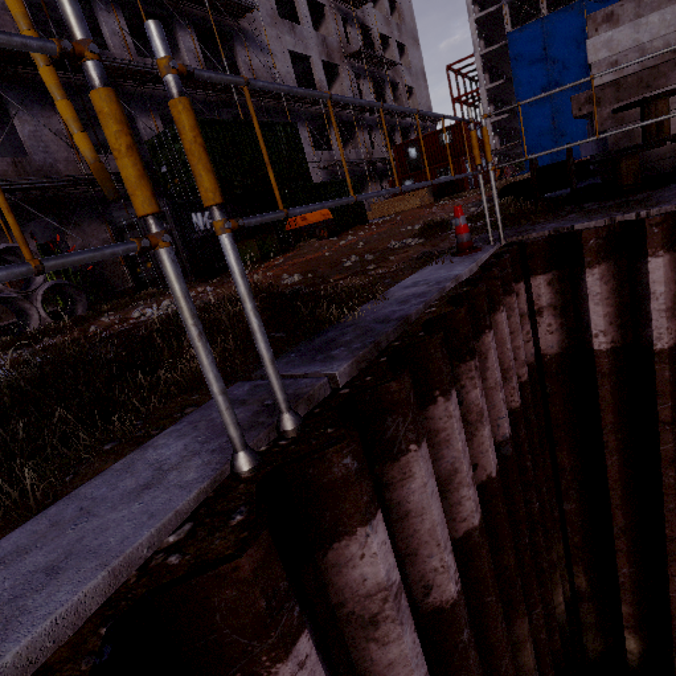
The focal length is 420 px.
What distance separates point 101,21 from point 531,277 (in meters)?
21.5

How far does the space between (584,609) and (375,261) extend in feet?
18.2

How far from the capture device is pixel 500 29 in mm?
59845

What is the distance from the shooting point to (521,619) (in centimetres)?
325

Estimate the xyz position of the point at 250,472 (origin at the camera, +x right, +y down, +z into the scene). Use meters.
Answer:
(-0.30, 0.46, 1.44)

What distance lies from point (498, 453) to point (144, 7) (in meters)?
24.5

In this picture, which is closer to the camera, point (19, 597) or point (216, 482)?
point (19, 597)

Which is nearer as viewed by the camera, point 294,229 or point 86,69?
point 86,69

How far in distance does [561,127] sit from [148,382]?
201 ft

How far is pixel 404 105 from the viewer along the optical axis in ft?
142

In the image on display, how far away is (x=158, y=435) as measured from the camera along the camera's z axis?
1919mm

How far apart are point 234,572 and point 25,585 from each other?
1.97 ft

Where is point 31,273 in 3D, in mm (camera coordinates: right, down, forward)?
(-708, -149, 1000)

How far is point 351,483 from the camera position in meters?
1.46

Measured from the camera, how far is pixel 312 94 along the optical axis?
2017mm

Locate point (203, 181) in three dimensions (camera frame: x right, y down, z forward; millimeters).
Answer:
(-448, -520, 1438)

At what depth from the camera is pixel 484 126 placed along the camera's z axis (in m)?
4.32

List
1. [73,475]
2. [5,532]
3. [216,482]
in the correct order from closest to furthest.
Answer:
[216,482] < [5,532] < [73,475]

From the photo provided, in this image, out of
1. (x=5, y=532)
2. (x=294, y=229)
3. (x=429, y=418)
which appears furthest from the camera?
(x=294, y=229)

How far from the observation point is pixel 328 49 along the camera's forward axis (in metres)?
31.8

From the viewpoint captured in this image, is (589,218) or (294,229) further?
(294,229)

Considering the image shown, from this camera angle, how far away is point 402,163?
35.2 m

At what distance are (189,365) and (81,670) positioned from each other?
1.94 metres
